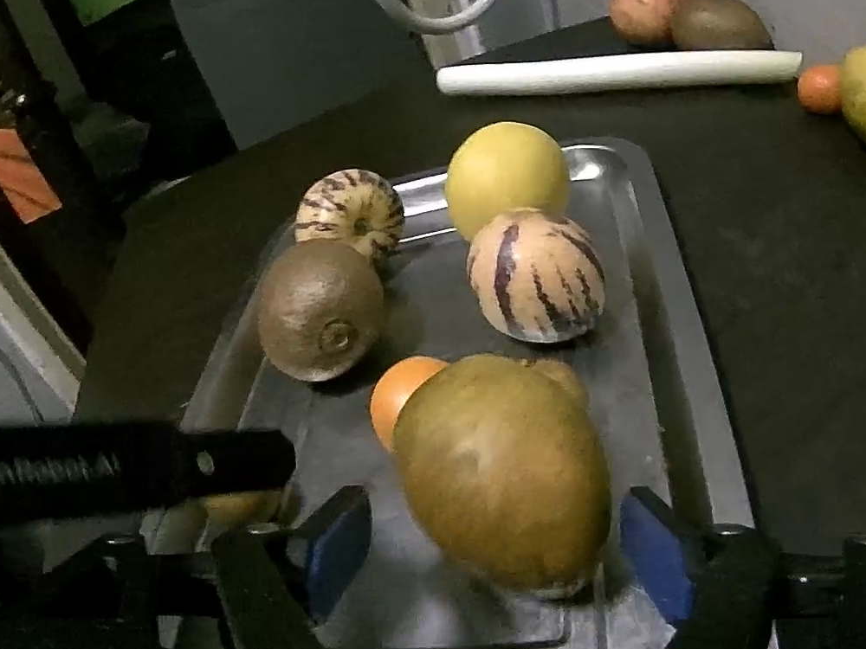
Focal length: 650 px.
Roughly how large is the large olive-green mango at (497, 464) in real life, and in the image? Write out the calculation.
True span ≈ 4.8 cm
Edge pixels: (404, 408), (608, 531)
Apparent span = √((608 - 404)² + (531 - 408)²) = 238 px
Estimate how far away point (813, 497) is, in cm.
17.3
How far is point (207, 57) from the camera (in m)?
0.97
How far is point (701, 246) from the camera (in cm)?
26.6
